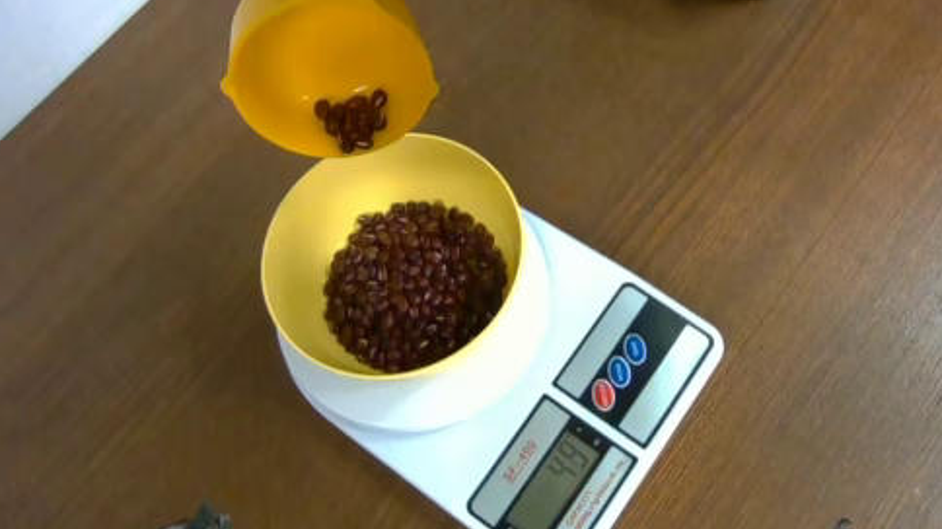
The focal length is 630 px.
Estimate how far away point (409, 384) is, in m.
0.302
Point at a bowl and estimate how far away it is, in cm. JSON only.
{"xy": [489, 364], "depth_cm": 30.4}
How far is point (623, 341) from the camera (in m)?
0.324
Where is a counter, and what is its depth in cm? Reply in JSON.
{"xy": [919, 216], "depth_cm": 35.0}
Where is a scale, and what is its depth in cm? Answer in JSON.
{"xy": [682, 405], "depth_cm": 31.6}
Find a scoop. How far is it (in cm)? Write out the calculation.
Location: (327, 72)
Edges: (226, 71), (433, 71)
Span in the image = 433 − 226 = 207 px
Actual span ≈ 6.3 cm
Distance = focal length × actual span ÷ span in the image = 630 × 6.3 ÷ 207 = 19.2 cm
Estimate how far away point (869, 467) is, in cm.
31.1
